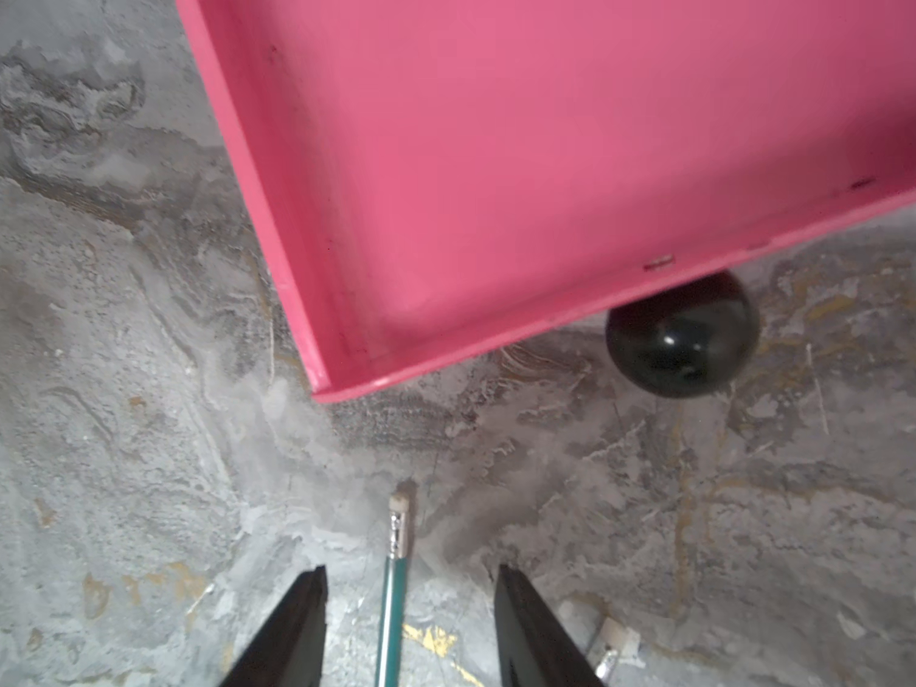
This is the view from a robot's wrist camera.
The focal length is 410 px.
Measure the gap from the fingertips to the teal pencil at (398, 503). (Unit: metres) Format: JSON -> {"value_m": 0.049}
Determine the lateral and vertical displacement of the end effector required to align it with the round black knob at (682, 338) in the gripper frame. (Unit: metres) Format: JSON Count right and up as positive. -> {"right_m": 0.058, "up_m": 0.052}
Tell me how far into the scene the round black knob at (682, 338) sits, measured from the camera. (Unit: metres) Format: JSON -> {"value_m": 0.089}
